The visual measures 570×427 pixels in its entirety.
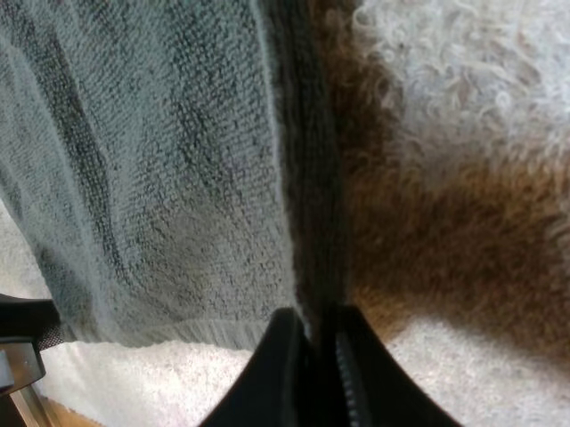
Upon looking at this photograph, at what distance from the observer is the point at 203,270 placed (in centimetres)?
18.7

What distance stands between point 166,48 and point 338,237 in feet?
0.230

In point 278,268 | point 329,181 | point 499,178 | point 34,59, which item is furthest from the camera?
point 34,59

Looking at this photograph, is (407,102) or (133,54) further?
(133,54)

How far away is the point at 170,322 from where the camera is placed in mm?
225

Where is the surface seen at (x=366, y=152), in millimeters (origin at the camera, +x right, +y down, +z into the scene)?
(17, -16, 125)

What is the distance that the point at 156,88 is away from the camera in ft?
0.525

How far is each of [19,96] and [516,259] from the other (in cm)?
21.2

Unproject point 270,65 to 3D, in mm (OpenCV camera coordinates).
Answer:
(-5, -36, 124)

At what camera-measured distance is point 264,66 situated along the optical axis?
12.6 cm

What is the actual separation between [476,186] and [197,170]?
0.274 feet

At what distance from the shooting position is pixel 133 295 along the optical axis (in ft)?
0.735

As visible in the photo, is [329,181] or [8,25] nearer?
[329,181]

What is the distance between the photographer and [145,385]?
0.310 m

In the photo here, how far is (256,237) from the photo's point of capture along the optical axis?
157 millimetres

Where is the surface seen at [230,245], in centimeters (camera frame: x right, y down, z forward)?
(-1.9, 0.7, 16.8)

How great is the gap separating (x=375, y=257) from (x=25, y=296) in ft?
1.230

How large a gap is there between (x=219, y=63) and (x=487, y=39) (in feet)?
0.218

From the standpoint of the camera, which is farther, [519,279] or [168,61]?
[168,61]

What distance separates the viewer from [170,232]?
0.616ft

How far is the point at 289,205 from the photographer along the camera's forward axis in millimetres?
133

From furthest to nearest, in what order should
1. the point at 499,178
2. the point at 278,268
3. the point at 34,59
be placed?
the point at 34,59 → the point at 278,268 → the point at 499,178

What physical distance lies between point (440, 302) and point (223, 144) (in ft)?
0.231
